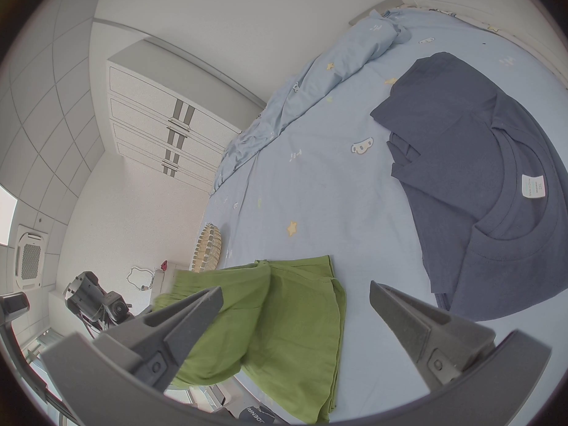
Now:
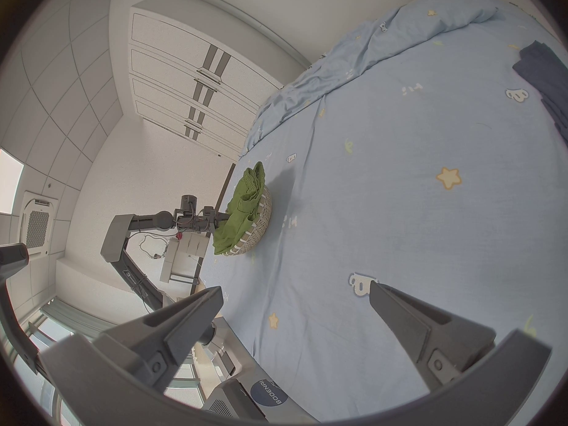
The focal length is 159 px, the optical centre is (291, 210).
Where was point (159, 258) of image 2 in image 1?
[146, 290]
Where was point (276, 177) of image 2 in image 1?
[227, 219]
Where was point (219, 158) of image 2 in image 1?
[196, 191]
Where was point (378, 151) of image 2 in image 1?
[268, 207]
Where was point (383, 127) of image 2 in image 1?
[274, 189]
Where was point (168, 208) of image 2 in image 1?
[152, 241]
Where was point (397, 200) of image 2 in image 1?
[269, 242]
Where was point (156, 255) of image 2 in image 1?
[143, 287]
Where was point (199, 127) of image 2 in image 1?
[176, 166]
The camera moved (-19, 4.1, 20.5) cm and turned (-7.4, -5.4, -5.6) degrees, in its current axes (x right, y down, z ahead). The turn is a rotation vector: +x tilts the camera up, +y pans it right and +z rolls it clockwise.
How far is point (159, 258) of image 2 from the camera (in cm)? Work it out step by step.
Same point in image 1: (146, 290)
Lens distortion: too large to triangulate
Estimated depth ≈ 237.8 cm
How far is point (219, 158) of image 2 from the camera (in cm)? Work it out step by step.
Same point in image 1: (196, 191)
Lens distortion: too large to triangulate
Estimated depth ≈ 224.8 cm
